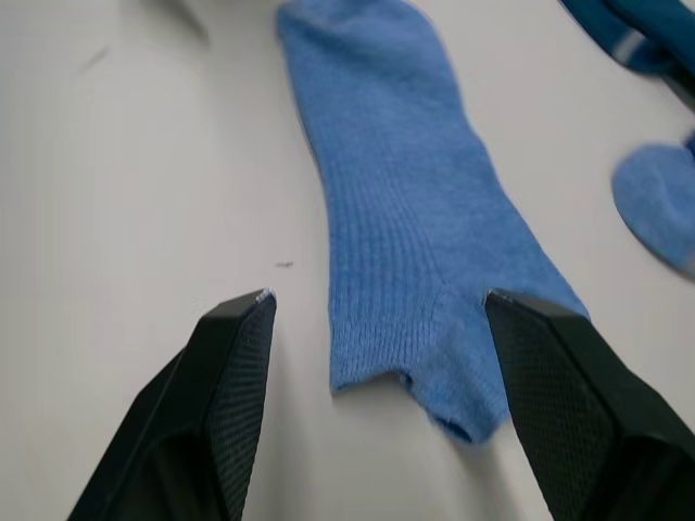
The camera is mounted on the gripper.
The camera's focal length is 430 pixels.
Prompt: What's the z-distance of the spot at [419, 364] from the camera? Use a full sentence.
Response: The range from the camera to the spot at [419, 364] is 12.5 cm.

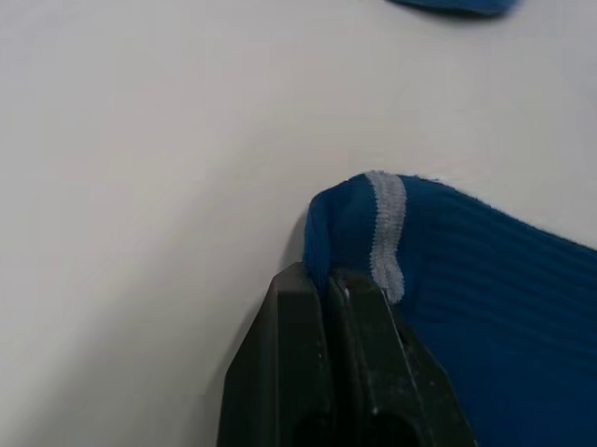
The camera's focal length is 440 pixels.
Prompt: What's the z-distance of the spot at [564, 316] from the camera? Use a full sentence.
Response: The range from the camera to the spot at [564, 316] is 10.5 cm.

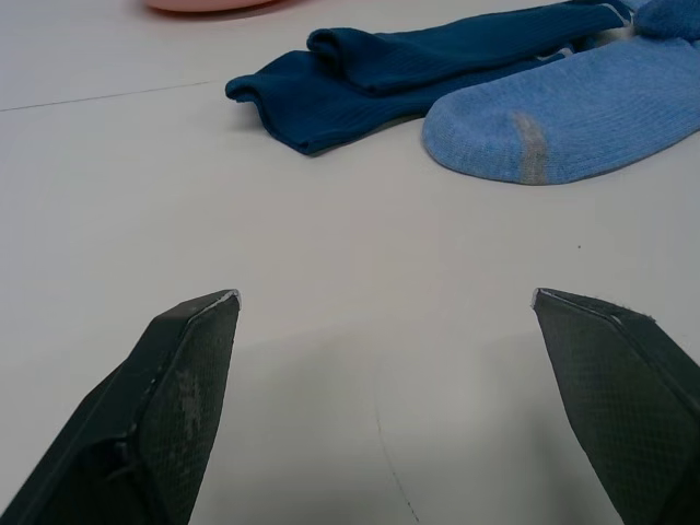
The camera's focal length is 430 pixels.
Prompt: What's the z-distance of the spot at [275, 474] from the camera? Use a full sentence.
Response: The range from the camera to the spot at [275, 474] is 10.3 cm.

